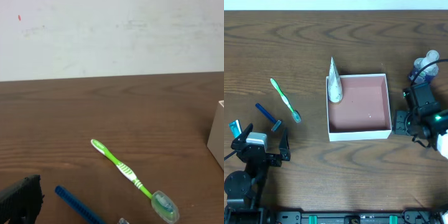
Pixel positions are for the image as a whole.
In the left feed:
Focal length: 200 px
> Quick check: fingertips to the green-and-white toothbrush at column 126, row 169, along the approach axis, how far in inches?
approximately 6.2 inches
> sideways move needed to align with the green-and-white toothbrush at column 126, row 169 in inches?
0.4 inches to the left
